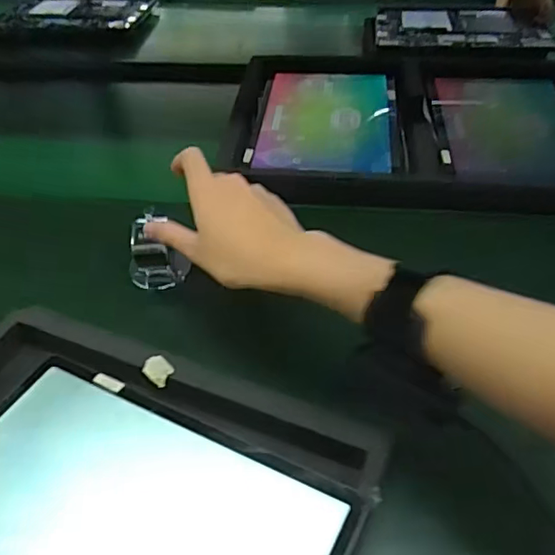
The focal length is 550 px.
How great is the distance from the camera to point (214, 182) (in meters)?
0.39

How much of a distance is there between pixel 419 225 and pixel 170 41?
0.57 meters

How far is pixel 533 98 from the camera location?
0.70m

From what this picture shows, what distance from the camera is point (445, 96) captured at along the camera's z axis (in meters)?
0.71

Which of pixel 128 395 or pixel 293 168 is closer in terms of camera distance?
pixel 128 395

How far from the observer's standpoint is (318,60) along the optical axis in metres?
0.78

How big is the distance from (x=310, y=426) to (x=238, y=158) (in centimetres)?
34.5

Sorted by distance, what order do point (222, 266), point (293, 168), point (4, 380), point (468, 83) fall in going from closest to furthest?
point (222, 266), point (4, 380), point (293, 168), point (468, 83)

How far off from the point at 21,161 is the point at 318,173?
970mm

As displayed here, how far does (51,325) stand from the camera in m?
0.41

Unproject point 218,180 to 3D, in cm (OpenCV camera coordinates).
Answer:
(-4.2, -6.9, 39.2)

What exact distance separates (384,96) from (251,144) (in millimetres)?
210

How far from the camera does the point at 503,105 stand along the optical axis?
688 millimetres

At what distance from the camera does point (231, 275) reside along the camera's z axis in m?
0.37

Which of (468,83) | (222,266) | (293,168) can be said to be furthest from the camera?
(468,83)

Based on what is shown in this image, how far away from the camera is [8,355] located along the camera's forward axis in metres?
0.43

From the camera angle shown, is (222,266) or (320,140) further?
(320,140)

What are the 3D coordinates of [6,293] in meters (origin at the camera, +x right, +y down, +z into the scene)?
(-0.354, 0.021, 0.723)

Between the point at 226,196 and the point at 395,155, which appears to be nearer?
the point at 226,196

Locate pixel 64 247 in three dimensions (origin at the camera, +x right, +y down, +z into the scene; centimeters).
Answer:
(-29.6, -4.1, 76.6)

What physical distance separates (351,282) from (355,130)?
0.38m

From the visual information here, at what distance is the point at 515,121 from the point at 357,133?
200mm

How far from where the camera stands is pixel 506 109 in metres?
0.68
